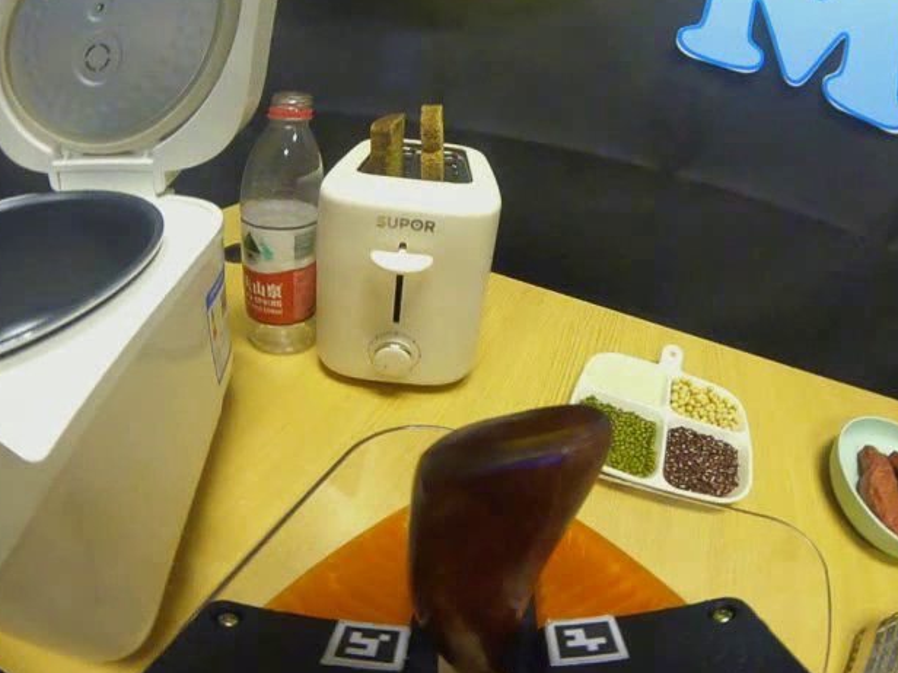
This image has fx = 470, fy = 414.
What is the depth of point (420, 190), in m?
0.287
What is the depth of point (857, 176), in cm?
44.2
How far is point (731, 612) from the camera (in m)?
0.062
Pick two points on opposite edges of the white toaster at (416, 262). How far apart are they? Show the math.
Actual size ≈ 11.7 cm
Opposite edges: (317, 252), (490, 270)
Apparent size = sqrt((490 - 317)^2 + (270 - 252)^2) = 174 px
